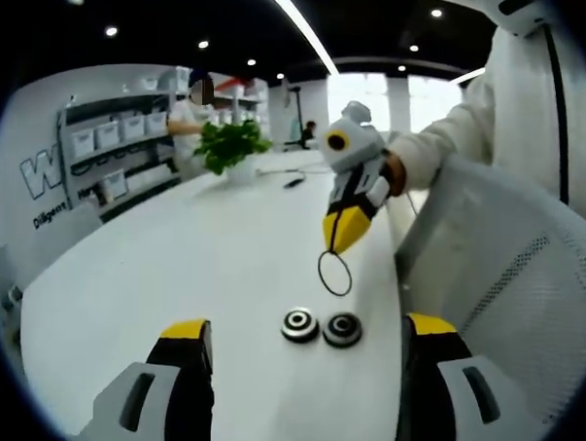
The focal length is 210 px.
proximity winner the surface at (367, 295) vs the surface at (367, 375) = surface at (367, 375)
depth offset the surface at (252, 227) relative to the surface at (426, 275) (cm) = 24.1
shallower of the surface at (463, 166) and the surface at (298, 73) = surface at (463, 166)
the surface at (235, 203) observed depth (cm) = 66.8
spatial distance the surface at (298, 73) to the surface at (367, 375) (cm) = 541.1
